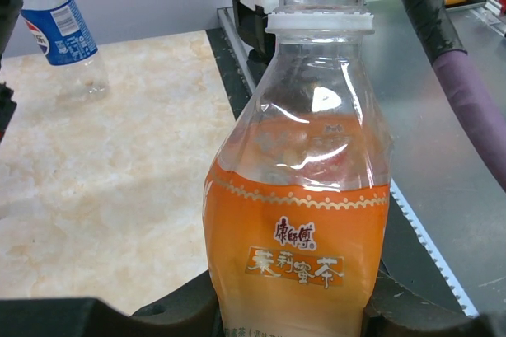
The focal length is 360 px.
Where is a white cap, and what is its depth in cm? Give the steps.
Pixel: (303, 20)
Edge pixels: (268, 21), (372, 20)
Span in the image = √((372 − 268)² + (21 − 20)²) = 104 px
True span ≈ 2.8 cm
Depth = focal length × true span / span in the image = 360 × 2.8 / 104 = 9.7 cm
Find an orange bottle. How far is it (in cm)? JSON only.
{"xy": [296, 202], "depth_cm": 8.1}
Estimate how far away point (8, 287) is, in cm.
36.2
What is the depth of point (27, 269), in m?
0.38
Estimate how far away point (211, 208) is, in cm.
9.0
